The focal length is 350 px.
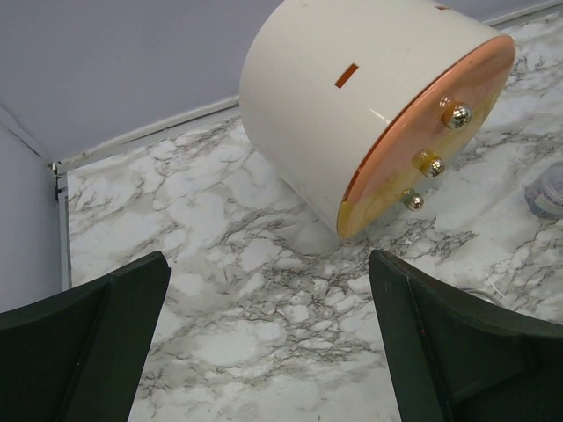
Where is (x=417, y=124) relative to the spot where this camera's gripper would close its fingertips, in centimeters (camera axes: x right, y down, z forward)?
(10.8, -8.8, 11.2)

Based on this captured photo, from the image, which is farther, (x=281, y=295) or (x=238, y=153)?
(x=238, y=153)

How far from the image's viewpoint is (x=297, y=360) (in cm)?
41.2

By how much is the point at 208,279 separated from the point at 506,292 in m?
0.38

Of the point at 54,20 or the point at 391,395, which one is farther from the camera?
the point at 54,20

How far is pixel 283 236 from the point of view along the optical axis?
0.48 metres

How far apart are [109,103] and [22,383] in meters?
0.56

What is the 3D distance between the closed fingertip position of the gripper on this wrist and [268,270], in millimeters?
318

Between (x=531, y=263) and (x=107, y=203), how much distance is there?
1.977 feet

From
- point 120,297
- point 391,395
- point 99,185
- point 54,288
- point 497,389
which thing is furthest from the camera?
point 99,185

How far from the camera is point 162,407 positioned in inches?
15.91

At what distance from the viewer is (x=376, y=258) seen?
0.14 metres

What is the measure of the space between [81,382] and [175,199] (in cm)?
46.0

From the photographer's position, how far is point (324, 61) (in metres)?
0.29

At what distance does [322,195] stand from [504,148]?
0.35 m

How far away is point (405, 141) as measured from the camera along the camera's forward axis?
27.0cm

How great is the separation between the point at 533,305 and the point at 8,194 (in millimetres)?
701

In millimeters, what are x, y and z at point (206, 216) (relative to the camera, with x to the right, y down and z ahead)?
(-115, 2, 507)

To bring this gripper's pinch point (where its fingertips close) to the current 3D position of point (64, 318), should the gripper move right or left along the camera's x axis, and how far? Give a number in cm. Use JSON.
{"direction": "left", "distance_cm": 4.4}

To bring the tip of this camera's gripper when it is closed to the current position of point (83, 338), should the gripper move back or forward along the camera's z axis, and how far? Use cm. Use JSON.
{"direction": "back", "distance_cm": 6.3}

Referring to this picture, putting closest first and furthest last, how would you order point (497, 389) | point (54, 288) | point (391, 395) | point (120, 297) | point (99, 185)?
point (497, 389), point (120, 297), point (391, 395), point (54, 288), point (99, 185)

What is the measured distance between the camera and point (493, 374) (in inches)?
2.49

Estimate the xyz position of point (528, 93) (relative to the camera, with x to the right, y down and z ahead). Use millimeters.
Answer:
(387, -194, 542)

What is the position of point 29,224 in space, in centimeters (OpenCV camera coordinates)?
(-37.2, 1.3, 49.7)

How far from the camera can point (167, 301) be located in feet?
1.50

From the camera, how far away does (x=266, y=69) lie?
1.053 feet
